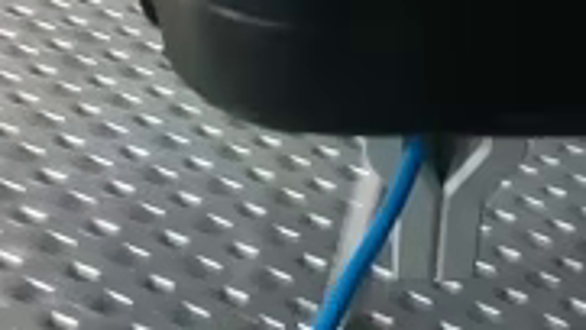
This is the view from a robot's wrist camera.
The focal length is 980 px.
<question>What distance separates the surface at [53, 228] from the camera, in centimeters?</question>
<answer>That's 27.7 cm.</answer>
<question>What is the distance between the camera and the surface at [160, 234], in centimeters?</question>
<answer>Approximately 28.1 cm.</answer>
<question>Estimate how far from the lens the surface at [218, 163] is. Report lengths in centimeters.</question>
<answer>Close to 31.5 cm.</answer>
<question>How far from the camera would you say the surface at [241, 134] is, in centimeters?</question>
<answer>It's 33.2 cm away.</answer>
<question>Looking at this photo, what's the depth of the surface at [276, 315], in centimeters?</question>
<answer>It's about 26.0 cm away.</answer>
